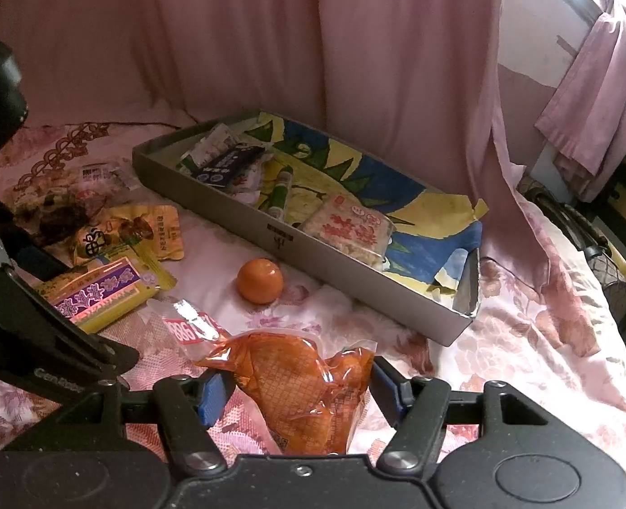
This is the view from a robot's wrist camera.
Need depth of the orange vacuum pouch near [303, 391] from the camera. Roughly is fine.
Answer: Roughly 11 centimetres
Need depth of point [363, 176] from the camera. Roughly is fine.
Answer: Roughly 45 centimetres
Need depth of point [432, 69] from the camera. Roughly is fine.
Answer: Roughly 41 centimetres
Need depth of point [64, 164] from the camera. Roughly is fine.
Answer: Roughly 29 centimetres
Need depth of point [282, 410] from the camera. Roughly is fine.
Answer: Roughly 11 centimetres
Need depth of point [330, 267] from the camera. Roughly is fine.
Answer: Roughly 26 centimetres
